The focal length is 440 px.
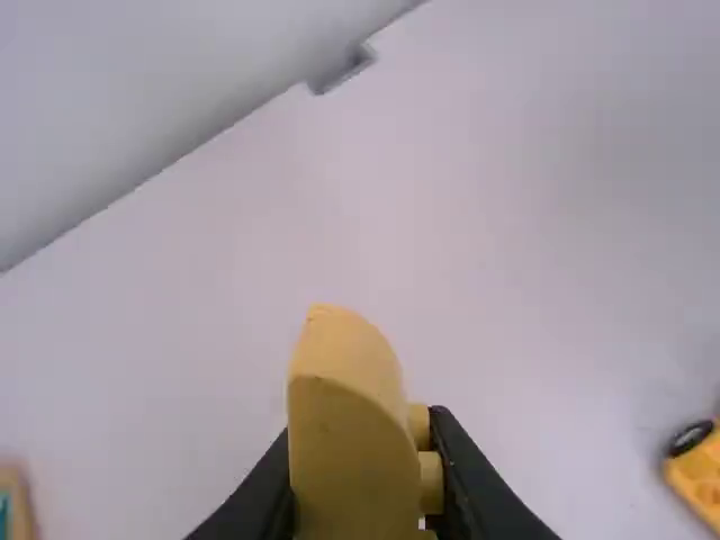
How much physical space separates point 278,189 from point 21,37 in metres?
0.19

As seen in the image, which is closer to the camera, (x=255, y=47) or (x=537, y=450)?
(x=537, y=450)

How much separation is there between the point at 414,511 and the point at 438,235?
0.25 meters

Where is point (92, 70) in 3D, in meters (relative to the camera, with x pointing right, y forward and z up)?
(-0.209, 0.328, 0.154)

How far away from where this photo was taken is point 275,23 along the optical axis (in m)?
0.38

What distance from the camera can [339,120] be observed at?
1.231 feet

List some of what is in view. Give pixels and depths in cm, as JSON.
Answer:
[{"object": "yellow block", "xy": [351, 451], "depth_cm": 6.8}]

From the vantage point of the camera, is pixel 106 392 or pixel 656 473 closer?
pixel 656 473

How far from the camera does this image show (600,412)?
24.7 centimetres

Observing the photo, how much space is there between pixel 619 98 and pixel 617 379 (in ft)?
0.70

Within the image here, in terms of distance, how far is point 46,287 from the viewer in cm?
36.3

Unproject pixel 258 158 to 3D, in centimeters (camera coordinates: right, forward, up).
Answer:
(-9.6, 37.6, 10.0)

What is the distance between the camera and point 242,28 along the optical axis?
0.36 m

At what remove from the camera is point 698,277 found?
26.7cm

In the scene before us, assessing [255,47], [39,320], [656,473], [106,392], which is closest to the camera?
[656,473]

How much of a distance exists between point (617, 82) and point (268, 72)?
29.7 centimetres

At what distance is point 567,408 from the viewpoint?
251mm

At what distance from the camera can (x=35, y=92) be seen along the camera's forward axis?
31.9 cm
